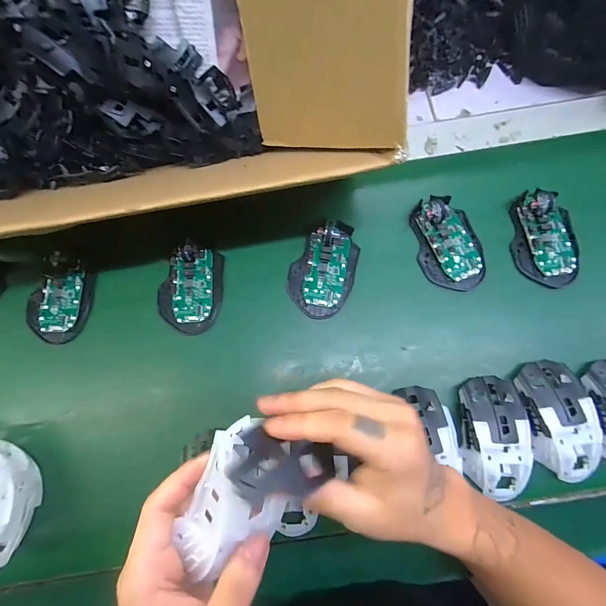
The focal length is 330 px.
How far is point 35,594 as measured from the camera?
12.75 inches

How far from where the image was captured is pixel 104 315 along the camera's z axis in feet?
1.286

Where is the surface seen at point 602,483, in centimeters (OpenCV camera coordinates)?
(29.9, 18.0, 33.1)

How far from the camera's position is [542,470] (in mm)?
334

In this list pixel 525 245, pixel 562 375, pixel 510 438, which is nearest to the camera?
pixel 510 438

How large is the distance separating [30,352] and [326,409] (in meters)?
0.364

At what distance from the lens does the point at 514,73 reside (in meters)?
0.444

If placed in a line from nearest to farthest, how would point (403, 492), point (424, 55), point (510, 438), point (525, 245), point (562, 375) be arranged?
point (403, 492) → point (510, 438) → point (562, 375) → point (525, 245) → point (424, 55)

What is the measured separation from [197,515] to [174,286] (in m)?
0.246

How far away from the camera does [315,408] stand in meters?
0.204

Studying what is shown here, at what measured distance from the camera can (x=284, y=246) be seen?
0.406 meters

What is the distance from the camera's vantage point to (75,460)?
35.8 cm

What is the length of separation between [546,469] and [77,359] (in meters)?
0.514

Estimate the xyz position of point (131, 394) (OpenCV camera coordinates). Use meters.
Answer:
(-0.202, 0.108, 0.390)

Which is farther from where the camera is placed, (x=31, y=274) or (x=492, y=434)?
(x=31, y=274)

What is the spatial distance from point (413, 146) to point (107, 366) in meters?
0.461

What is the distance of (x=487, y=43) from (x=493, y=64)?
1.24 inches

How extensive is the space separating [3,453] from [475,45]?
73.0 centimetres

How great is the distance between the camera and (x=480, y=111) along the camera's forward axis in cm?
43.4

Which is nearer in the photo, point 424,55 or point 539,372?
point 539,372

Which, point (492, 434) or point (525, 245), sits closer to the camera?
point (492, 434)

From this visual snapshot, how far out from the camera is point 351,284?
0.384 m

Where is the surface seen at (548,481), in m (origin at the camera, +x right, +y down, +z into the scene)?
(0.249, 0.181, 0.335)
